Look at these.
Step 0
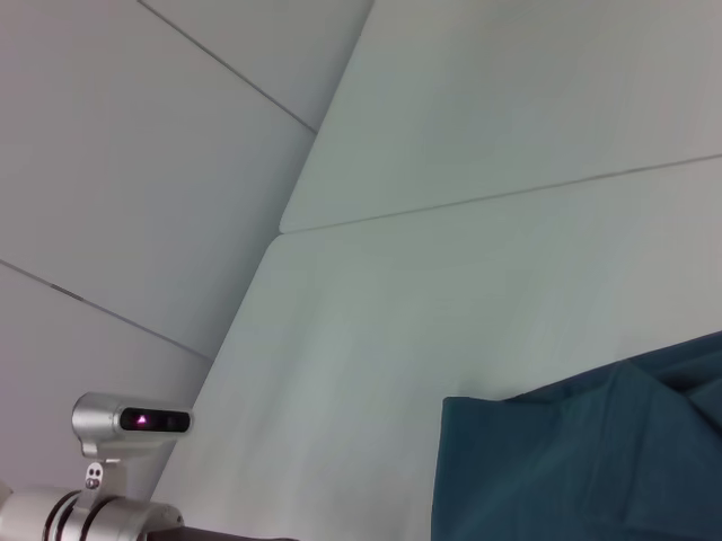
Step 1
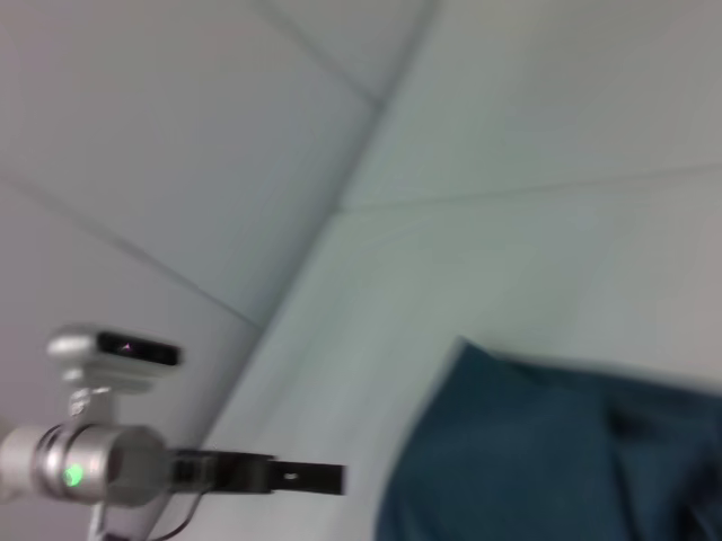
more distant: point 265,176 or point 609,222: point 265,176
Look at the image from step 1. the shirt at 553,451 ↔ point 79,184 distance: 0.693 m
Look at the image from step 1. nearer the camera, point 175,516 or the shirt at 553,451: the shirt at 553,451
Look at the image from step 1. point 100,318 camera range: 0.912 m
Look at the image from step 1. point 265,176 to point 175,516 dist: 0.483 m
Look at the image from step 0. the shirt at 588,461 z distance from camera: 0.433 m
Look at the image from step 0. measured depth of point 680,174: 0.502 m
